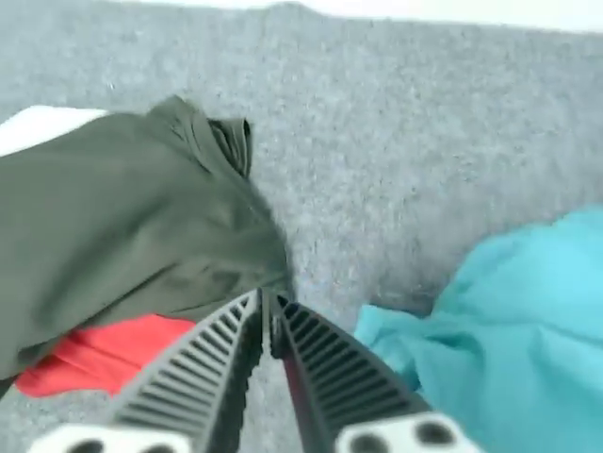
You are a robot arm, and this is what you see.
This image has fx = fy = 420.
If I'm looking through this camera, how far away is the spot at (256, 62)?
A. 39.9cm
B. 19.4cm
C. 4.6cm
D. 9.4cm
A.
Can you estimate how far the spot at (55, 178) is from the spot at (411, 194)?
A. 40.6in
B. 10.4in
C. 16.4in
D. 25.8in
B.
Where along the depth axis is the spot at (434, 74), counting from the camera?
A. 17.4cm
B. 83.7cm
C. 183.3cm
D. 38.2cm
D.
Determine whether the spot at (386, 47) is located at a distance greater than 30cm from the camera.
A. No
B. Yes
B.
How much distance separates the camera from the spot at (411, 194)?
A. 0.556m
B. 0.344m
B.
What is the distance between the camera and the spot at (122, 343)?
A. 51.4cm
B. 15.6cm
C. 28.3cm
C.
